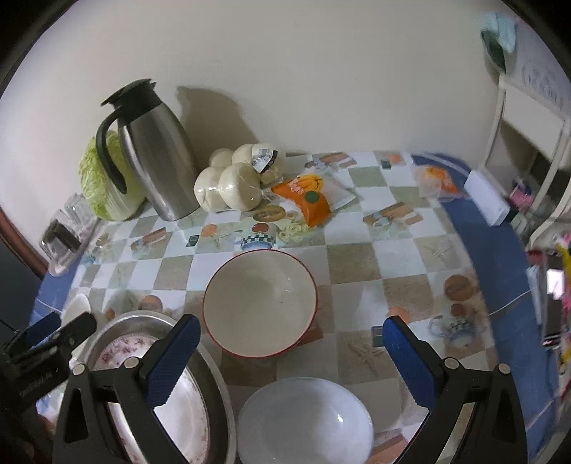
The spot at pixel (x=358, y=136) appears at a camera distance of 0.395 m.
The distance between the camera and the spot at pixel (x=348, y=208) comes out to 0.334 m.
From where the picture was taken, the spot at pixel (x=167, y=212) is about 0.369 m away.
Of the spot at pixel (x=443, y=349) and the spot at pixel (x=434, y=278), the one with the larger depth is the spot at pixel (x=434, y=278).
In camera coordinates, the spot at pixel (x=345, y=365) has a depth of 0.205 m.
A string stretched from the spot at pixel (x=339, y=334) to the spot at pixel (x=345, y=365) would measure 0.036 m.
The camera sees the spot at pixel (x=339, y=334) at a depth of 0.226 m.
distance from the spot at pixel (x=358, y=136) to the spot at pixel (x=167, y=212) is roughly 0.411 m
